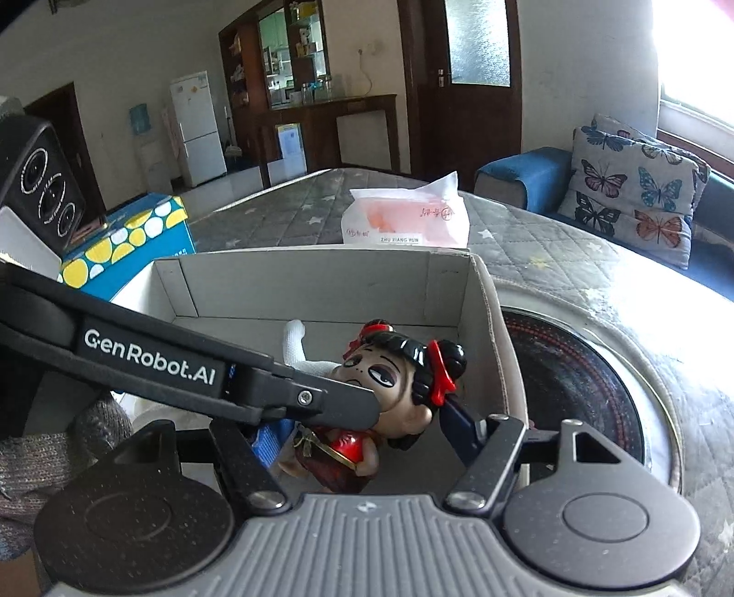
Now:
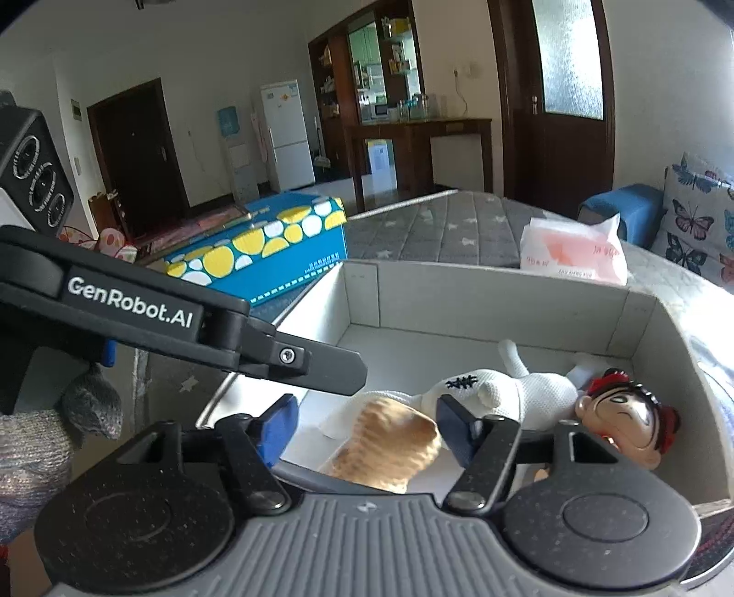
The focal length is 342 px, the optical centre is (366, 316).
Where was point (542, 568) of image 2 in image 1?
on the gripper
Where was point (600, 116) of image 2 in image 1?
[507, 84]
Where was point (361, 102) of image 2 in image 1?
[271, 88]
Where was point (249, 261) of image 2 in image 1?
[100, 268]
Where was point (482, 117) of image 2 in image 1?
[386, 93]
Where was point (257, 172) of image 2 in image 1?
[169, 169]
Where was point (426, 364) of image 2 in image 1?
hidden
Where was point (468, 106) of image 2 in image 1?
[372, 83]
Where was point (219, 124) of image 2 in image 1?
[130, 123]
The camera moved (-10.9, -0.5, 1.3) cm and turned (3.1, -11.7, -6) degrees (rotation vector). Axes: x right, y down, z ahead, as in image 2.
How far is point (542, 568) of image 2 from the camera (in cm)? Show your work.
In image 1: it moves with the camera, so can't triangulate
Estimated depth ~ 3.5 cm
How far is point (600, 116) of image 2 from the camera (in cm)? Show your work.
In image 1: (507, 84)
Lens distortion: too large to triangulate
Estimated depth ~ 152.8 cm
